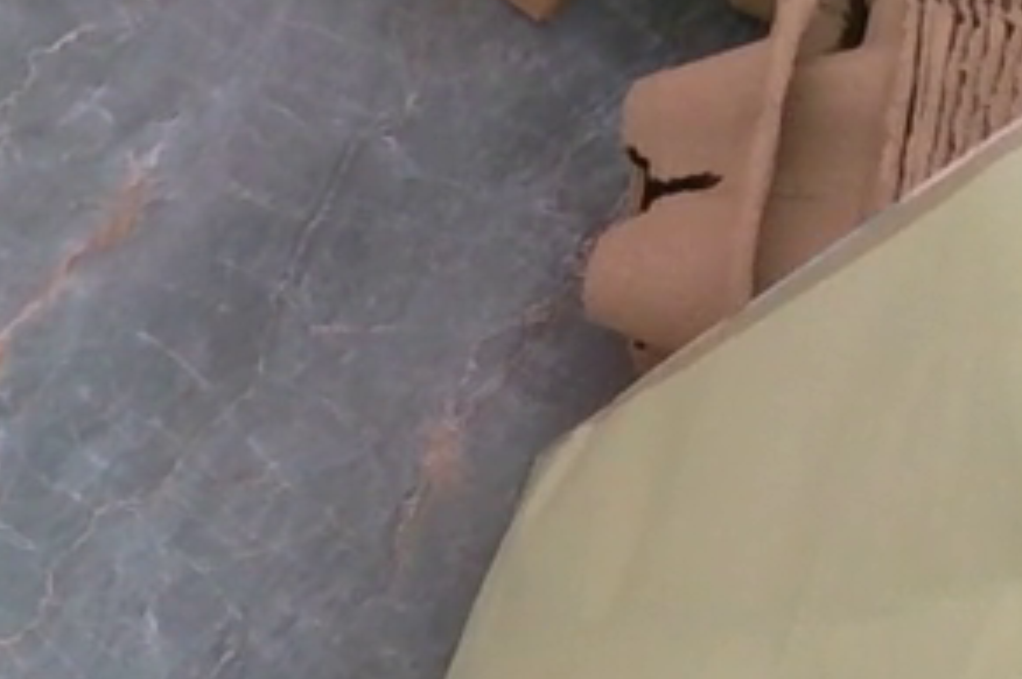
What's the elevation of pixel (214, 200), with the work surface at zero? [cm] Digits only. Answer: 0.0
